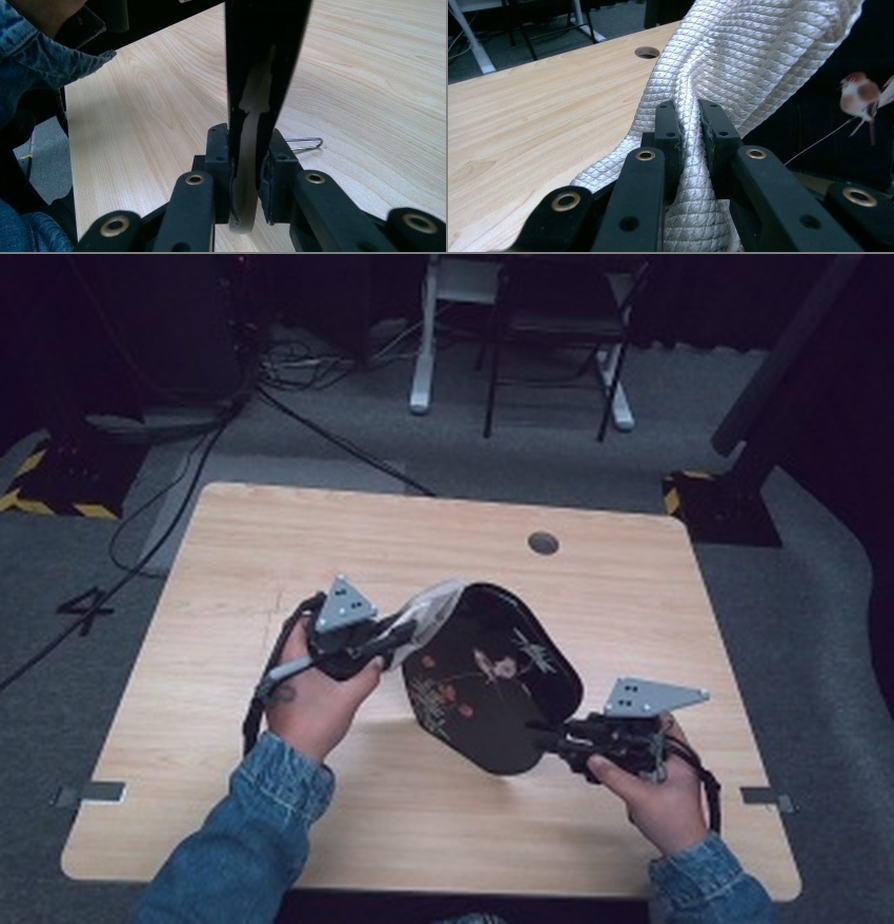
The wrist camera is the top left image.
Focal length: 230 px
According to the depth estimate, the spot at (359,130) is 221 mm from the camera.
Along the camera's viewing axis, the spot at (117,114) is 327 mm out.
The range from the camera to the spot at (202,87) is 327 mm.
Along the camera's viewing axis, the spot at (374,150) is 205 mm out.
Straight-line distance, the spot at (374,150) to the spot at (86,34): 307 mm.
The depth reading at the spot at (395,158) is 195 mm.
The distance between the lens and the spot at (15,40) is 199 mm.
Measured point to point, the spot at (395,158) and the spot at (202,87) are 236 mm apart.
